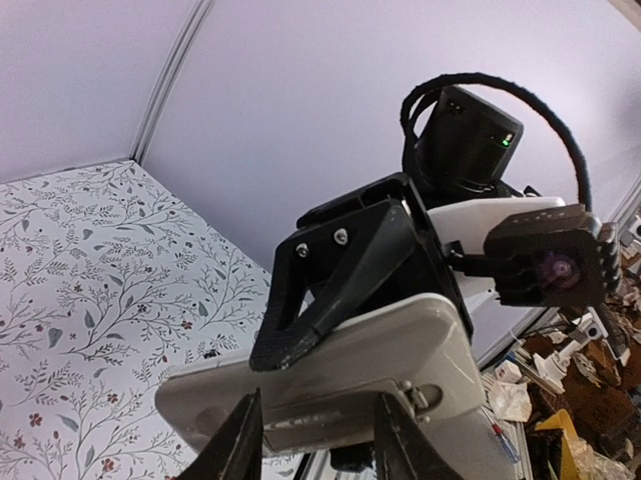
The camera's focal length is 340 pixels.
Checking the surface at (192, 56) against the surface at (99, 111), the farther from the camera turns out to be the surface at (192, 56).
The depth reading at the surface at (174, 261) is 59.7 centimetres.
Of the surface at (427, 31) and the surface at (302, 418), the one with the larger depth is the surface at (427, 31).
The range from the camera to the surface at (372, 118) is 64.3 centimetres.
